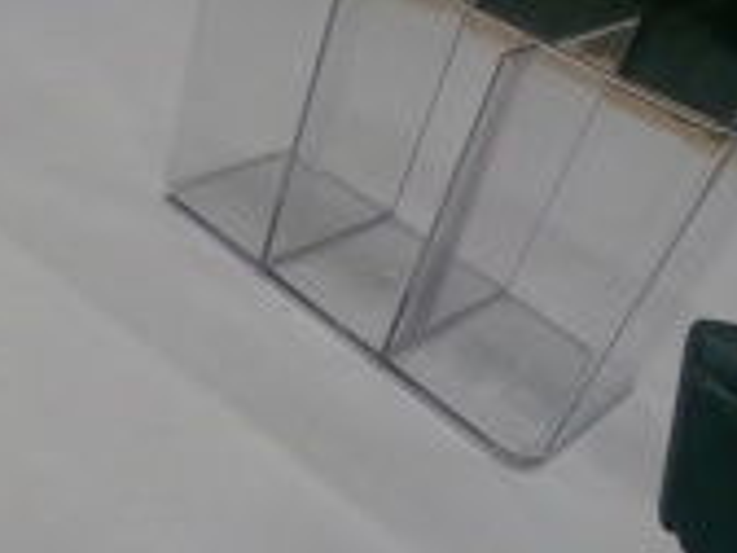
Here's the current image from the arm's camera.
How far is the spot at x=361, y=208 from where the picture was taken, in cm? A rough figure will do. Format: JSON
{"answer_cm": 22}
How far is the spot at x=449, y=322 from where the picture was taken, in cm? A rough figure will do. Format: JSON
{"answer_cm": 22}
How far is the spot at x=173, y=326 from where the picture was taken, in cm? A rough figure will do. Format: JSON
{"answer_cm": 22}
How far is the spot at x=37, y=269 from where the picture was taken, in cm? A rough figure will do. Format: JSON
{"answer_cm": 23}
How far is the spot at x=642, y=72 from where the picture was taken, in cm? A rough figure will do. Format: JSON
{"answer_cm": 24}
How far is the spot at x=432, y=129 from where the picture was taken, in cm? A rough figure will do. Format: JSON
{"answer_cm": 20}
